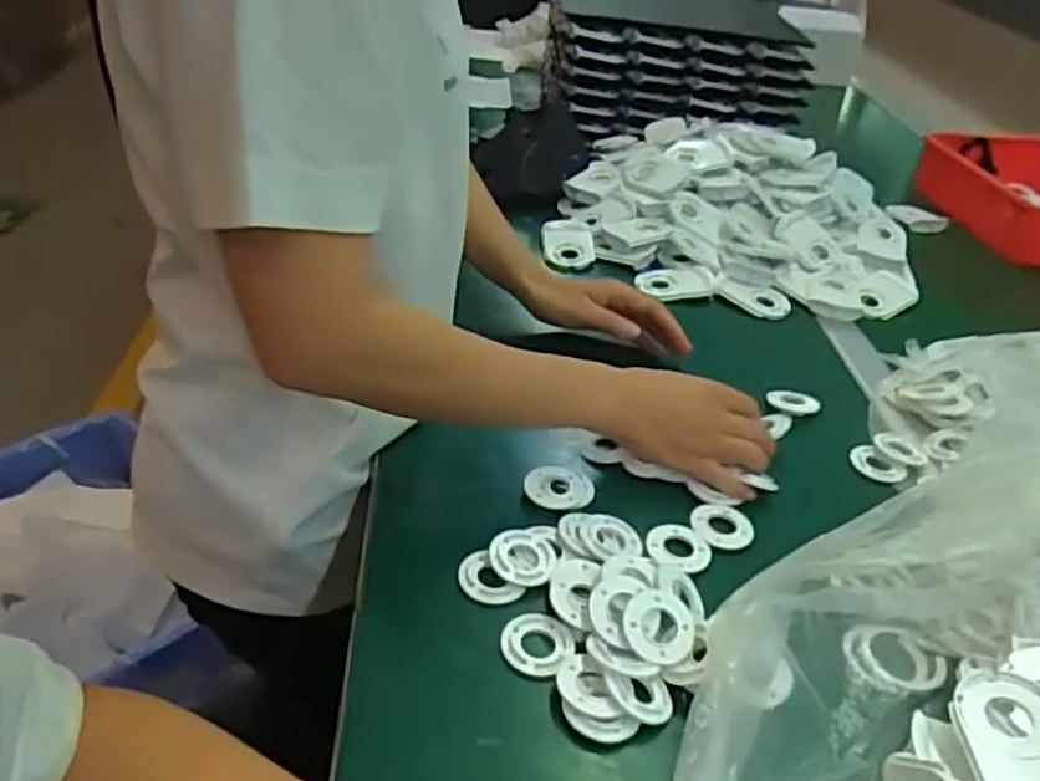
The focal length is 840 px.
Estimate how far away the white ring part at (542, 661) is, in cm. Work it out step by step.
Endpoints: (499, 645), (575, 645)
Actual span ≈ 4.6 cm
Apparent span = 575 − 499 = 76 px
Depth = focal length × actual span / apparent span = 840 × 4.6 / 76 = 50.8 cm
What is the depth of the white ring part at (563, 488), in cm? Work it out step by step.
Endpoints: (523, 489), (595, 489)
Actual span ≈ 5.4 cm
Apparent span = 595 − 523 = 72 px
Depth = focal length × actual span / apparent span = 840 × 5.4 / 72 = 63.0 cm
